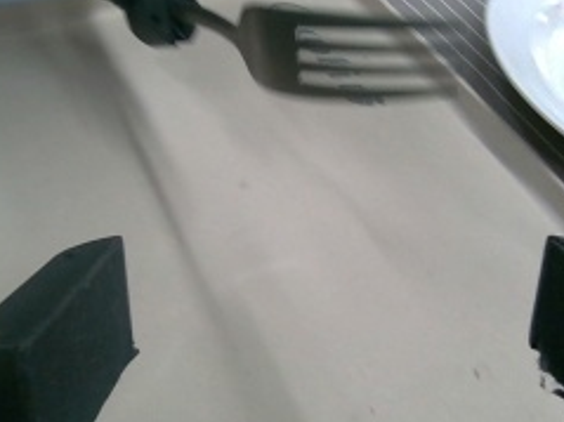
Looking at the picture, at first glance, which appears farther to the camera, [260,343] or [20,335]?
[260,343]

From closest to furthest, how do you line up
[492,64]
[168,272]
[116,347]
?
[116,347] < [168,272] < [492,64]

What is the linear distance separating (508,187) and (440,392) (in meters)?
0.110

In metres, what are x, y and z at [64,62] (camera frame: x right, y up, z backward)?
(-0.114, 0.078, -0.272)

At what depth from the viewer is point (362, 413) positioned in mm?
176

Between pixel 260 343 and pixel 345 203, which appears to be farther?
pixel 345 203

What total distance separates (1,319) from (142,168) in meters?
0.170

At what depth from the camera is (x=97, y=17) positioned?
0.294m

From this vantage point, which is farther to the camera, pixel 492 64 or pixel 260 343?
pixel 492 64

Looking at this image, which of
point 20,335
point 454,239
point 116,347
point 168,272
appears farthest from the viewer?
point 454,239

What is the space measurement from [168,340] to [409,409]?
0.090 metres

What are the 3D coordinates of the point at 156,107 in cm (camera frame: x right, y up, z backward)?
(-6.2, 5.1, -25.8)

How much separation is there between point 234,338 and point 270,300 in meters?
0.021

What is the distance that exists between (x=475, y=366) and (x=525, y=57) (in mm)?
167

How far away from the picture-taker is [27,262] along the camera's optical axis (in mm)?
201

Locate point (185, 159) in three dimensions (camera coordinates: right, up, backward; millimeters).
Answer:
(-45, 24, -240)

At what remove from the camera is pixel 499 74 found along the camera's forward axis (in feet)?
0.985

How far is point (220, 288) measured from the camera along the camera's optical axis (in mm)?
201

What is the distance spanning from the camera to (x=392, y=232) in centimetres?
22.4

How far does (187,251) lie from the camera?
0.690ft

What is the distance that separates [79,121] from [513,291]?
211mm

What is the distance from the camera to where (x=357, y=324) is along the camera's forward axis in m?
0.197

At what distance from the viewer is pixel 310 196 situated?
0.232m
